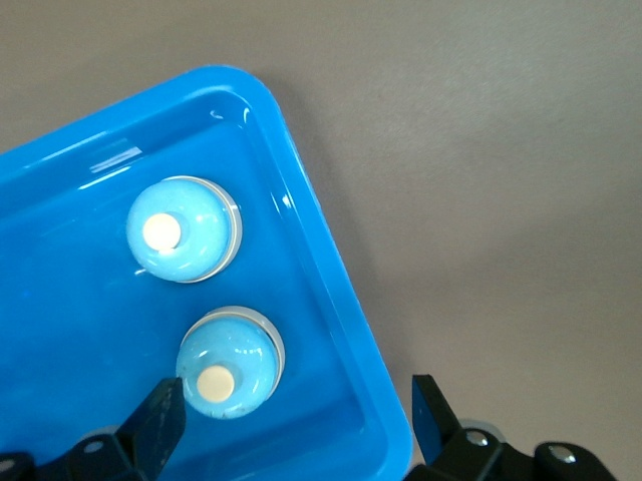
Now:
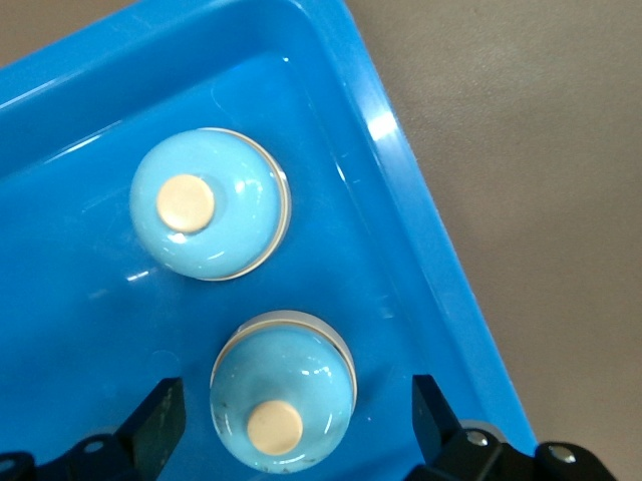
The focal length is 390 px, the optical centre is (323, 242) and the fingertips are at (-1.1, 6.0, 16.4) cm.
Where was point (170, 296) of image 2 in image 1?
[156, 291]
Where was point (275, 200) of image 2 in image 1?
[226, 227]
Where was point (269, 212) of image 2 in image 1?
[221, 236]
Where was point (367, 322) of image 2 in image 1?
[294, 316]
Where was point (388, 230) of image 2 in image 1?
[305, 252]
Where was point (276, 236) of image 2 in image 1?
[228, 252]
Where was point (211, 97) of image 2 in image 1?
[186, 152]
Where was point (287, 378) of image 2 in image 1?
[227, 352]
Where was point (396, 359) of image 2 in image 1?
[314, 344]
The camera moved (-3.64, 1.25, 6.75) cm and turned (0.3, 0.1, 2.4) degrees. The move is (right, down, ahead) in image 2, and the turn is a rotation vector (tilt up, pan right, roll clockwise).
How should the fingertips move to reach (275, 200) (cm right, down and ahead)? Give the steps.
Same point in image 1: (226, 227)
Lens distortion: small
Without the rotation = (226, 227) rotated by (-0.3, -0.1, -2.4) degrees = (225, 233)
Parallax in x = 225 - 275 = -50 px
Pixels from centre = 225 - 323 = -98 px
Depth = (focal length * move right - pixels from centre * move ahead) / parallax = (390 * (-3.64) - (-98) * 6.75) / (-50) = (-1419.6 - (-661.5)) / (-50) = -758.1 / (-50) = 15.2 cm
Right of the camera = (x - centre x) * depth / focal length = (275 - 323) * 15.2 / 390 = -1.9 cm
Down from the camera = (y - centre y) * depth / focal length = (200 - 242) * 15.2 / 390 = -1.6 cm
Offset = (right, down, depth) - fingertips = (-1.9, -1.6, 15.2) - (-1.1, 6.0, 16.4) = (-0.8, -7.6, -1.2) cm
Is that point where the fingertips would close? no
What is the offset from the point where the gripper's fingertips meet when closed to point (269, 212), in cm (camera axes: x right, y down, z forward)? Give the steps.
Same point in image 1: (221, 236)
Lens distortion: small
Without the rotation = (221, 236) rotated by (-0.3, -0.1, -2.4) degrees = (220, 242)
Parallax in x = 220 - 269 = -49 px
Pixels from centre = 220 - 323 = -103 px
Depth = (focal length * move right - pixels from centre * move ahead) / parallax = (390 * (-3.64) - (-103) * 6.75) / (-49) = (-1419.6 - (-695.25)) / (-49) = -724.35 / (-49) = 14.8 cm
Right of the camera = (x - centre x) * depth / focal length = (269 - 323) * 14.8 / 390 = -2.0 cm
Down from the camera = (y - centre y) * depth / focal length = (212 - 242) * 14.8 / 390 = -1.1 cm
Offset = (right, down, depth) - fingertips = (-2.0, -1.1, 14.8) - (-1.1, 6.0, 16.4) = (-0.9, -7.1, -1.6) cm
Is that point where the fingertips would close? no
